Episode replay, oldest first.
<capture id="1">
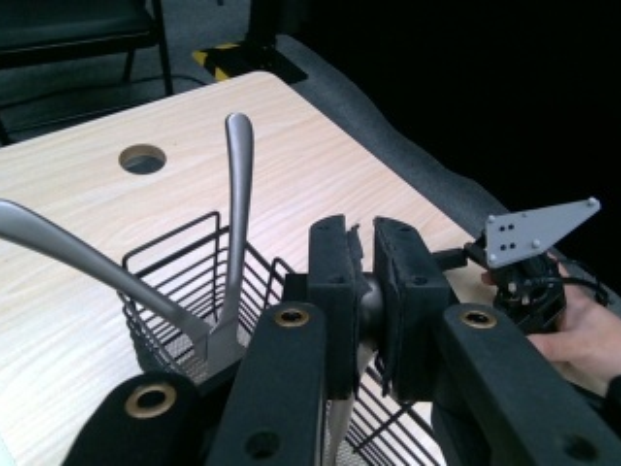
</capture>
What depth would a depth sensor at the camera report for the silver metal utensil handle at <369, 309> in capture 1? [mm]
Around 92 mm.
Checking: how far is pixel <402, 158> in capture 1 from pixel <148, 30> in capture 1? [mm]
Around 833 mm.
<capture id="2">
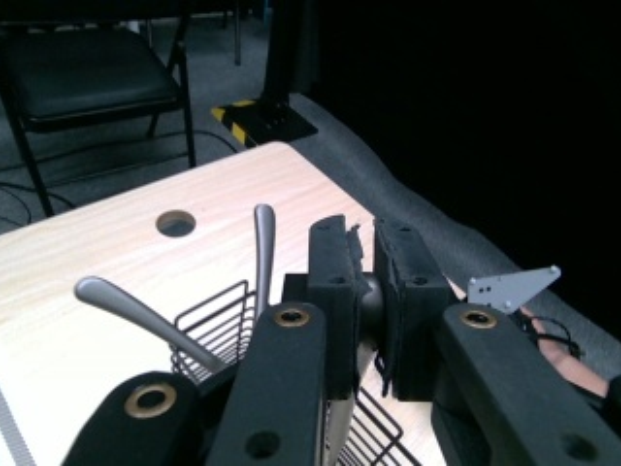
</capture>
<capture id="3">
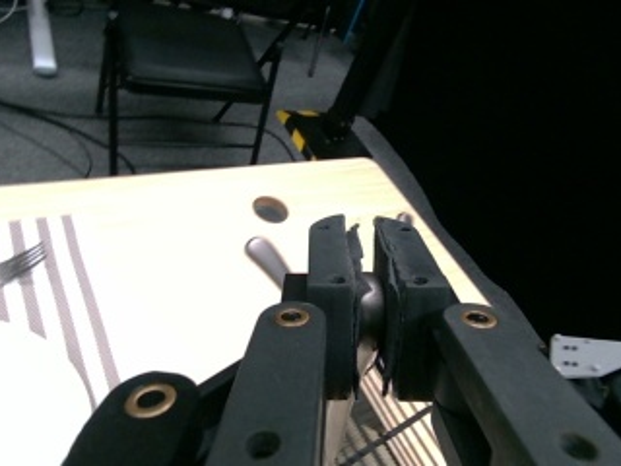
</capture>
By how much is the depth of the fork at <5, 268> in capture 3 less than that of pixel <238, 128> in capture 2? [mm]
1372 mm.
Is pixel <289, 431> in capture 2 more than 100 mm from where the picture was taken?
No.
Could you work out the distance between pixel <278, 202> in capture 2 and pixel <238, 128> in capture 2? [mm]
Around 1244 mm.
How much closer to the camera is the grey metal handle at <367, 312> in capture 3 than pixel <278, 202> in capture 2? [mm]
520 mm.
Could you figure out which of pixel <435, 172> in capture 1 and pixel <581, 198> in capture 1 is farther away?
Pixel <435, 172> in capture 1.
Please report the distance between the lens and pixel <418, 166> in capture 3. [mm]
Around 1650 mm.
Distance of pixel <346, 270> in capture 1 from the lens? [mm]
Around 84 mm.
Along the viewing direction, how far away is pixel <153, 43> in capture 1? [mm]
Around 1071 mm.
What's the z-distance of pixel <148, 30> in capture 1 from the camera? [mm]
Around 1038 mm.
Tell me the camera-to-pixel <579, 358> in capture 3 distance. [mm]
Around 392 mm.
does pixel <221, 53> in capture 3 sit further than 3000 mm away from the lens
No.
